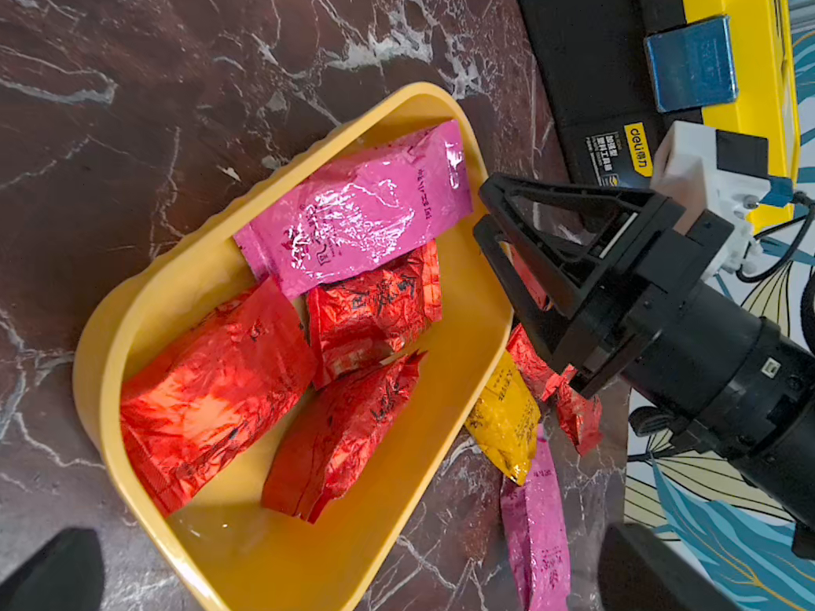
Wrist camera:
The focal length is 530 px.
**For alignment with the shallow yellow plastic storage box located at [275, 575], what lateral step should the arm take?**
Left: 3.3 cm

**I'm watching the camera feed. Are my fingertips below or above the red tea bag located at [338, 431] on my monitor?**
Below

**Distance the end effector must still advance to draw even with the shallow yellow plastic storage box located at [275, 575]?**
8.8 cm

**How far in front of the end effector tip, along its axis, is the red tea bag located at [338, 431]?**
12.4 cm

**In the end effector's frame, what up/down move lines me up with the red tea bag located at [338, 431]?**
Down: 9.7 cm

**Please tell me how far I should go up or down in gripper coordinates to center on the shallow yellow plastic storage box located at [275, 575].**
Down: 14.4 cm

